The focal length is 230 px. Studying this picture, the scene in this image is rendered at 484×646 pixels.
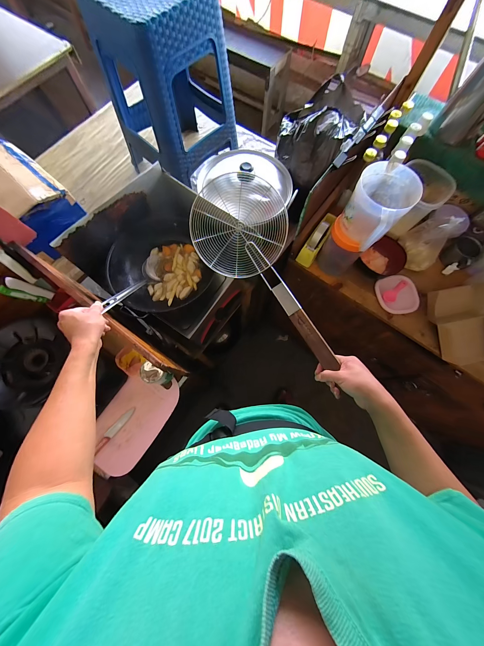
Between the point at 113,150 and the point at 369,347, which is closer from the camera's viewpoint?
the point at 369,347

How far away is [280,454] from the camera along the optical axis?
0.968 feet

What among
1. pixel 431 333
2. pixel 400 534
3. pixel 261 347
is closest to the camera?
pixel 400 534

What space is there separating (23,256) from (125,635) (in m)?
0.822

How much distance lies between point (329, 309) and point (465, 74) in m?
0.773

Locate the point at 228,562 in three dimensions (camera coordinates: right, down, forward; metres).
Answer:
(-0.011, 0.182, 0.174)

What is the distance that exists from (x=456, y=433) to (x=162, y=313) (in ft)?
4.683

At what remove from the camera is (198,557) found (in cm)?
17.9

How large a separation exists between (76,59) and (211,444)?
232.3 cm

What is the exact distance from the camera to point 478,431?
959mm

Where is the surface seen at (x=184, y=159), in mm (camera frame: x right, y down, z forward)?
(-211, -602, 843)

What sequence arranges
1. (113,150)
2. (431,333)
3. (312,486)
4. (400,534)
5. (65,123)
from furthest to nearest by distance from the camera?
(65,123)
(113,150)
(431,333)
(312,486)
(400,534)

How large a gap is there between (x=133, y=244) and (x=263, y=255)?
1.445 feet

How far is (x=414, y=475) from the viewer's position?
357 mm

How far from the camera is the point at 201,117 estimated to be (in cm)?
111.3

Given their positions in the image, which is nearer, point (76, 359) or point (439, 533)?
point (439, 533)

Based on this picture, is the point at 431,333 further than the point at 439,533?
Yes

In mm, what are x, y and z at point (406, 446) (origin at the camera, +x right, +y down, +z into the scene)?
(267, 201, 371)

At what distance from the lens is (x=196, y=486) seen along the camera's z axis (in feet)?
0.797

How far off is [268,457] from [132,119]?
127.1 cm

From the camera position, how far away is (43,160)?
40.55 inches

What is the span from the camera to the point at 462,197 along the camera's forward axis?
0.781 m

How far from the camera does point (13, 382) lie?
26.97 inches
